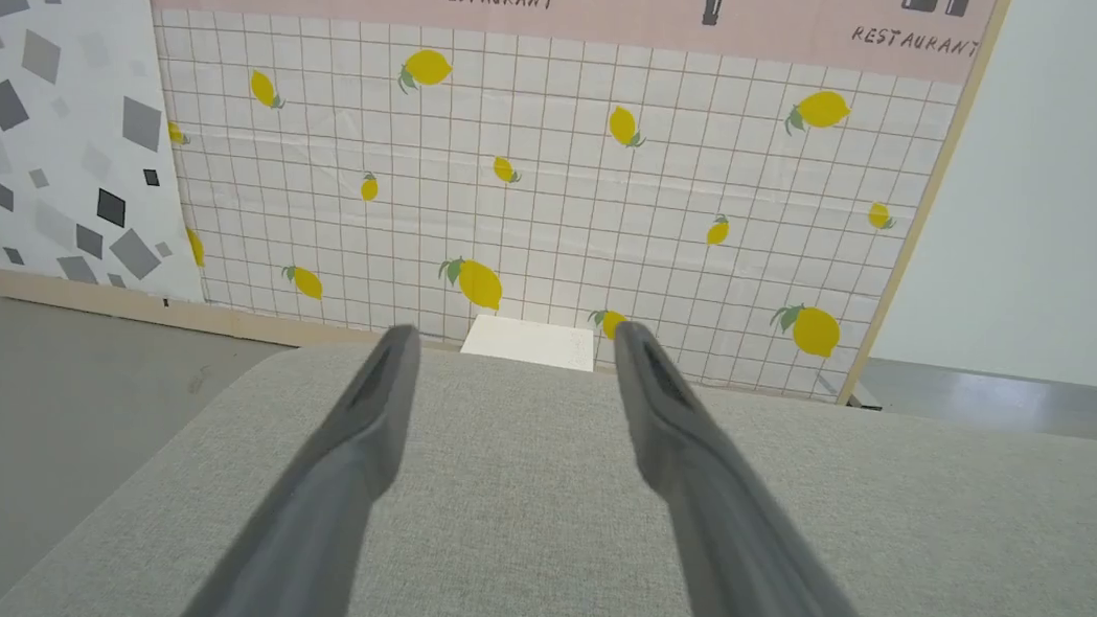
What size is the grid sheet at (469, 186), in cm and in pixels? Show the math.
Physical span ~ 122.1 cm
Endpoints: (174, 147), (901, 243)
Span in pixels = sqrt((901 - 174)**2 + (243 - 147)**2) = 733 px
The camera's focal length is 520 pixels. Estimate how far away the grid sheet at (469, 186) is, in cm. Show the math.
Distance from the camera = focal length * physical span / span in pixels = 520 * 122.1 / 733 = 86.6 cm
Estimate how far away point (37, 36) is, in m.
0.855
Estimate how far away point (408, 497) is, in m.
0.290
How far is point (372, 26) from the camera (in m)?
0.775
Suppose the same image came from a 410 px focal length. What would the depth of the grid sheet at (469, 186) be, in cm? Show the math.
Distance from the camera = focal length * physical span / span in pixels = 410 * 122.1 / 733 = 68.3 cm
